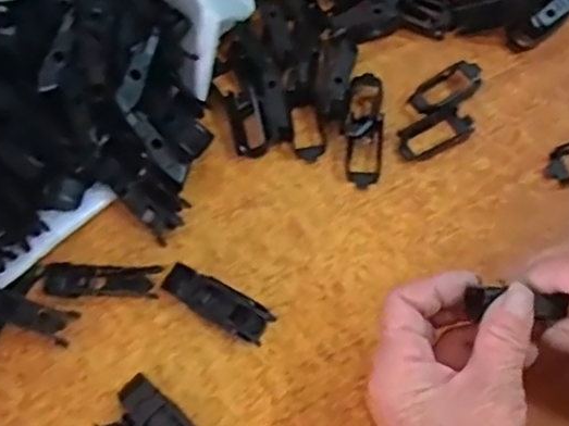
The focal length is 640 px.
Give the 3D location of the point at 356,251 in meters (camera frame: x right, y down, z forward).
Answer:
(0.043, 0.023, 0.386)

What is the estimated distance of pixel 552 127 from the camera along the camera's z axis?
0.405 metres

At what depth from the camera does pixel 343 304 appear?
1.233 feet

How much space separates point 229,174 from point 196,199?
2.6 centimetres

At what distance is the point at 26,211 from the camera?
39.3 cm

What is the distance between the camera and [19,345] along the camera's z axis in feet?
1.244

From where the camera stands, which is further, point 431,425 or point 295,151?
point 295,151

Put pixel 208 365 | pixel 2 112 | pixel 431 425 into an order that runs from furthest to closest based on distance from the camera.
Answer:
pixel 2 112 → pixel 208 365 → pixel 431 425

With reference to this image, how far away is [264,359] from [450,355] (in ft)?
0.363

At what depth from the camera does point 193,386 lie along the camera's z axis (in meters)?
0.364

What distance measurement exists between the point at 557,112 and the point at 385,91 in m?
0.113

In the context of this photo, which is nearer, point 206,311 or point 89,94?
point 206,311

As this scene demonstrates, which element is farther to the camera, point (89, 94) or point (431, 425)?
point (89, 94)

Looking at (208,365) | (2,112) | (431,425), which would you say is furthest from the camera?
(2,112)

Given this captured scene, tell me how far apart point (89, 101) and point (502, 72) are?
0.884 ft

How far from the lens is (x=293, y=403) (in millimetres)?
355

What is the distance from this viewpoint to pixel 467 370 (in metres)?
0.272

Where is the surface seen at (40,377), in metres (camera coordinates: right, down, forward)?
(-0.138, 0.094, 0.372)

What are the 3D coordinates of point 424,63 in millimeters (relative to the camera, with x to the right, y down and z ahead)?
(96, -102, 435)

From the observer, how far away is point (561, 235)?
37.7 cm

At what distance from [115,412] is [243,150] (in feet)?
0.575

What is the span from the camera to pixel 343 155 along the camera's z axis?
40.6cm

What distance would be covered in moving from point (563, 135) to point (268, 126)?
7.37 inches
